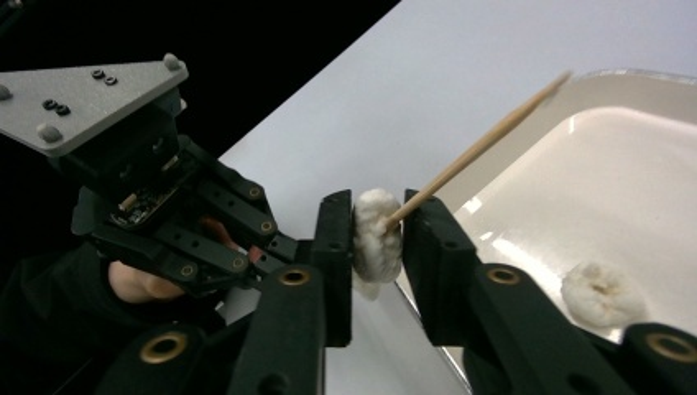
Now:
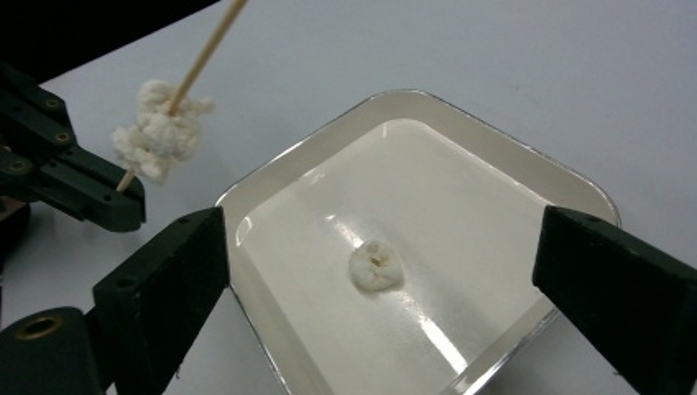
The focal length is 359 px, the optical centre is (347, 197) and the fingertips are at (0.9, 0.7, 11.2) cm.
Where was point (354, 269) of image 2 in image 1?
[571, 299]
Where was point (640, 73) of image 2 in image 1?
out of view
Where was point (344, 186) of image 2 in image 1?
[527, 202]
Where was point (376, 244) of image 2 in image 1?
[596, 267]
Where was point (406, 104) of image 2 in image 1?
[598, 90]
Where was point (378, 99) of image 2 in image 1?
[559, 94]
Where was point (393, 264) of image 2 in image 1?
[628, 291]
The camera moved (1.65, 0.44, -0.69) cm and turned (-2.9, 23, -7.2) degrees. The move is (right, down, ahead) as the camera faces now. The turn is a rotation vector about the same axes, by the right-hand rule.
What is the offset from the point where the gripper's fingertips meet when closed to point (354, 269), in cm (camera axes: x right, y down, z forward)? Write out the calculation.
In image 1: (571, 299)
Lens distortion: small
Corrected for the turn = (571, 299) rotated by (2.9, -23, 7.2) degrees = (392, 282)
Shift in x = 392 - 354 = 38 px
Pixels from centre = 392 - 347 = 45 px
Depth = (focal length · move right - pixels from centre · move ahead) / shift = (359 · 1.65 - 45 · (-0.69)) / 38 = (592.35 - (-31.05)) / 38 = 623.4 / 38 = 16.4 cm
Right of the camera = (x - centre x) · depth / focal length = (354 - 347) · 16.4 / 359 = 0.3 cm
Down from the camera = (y - centre y) · depth / focal length = (269 - 197) · 16.4 / 359 = 3.3 cm
From the fingertips = (right, down, depth) - fingertips = (0.3, 3.3, 16.4) - (0.9, 0.7, 11.2) = (-0.6, 2.6, 5.2) cm
Between the fingers? no
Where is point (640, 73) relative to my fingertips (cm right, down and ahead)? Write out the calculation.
In image 1: out of view, so can't triangulate
Estimated depth ≈ 21.2 cm
Right of the camera ≈ 17.5 cm
Down from the camera ≈ -7.4 cm
From the fingertips = (right, down, depth) - fingertips = (17.5, -7.4, 21.2) - (0.9, 0.7, 11.2) = (16.6, -8.1, 10.0) cm
Between the fingers? no
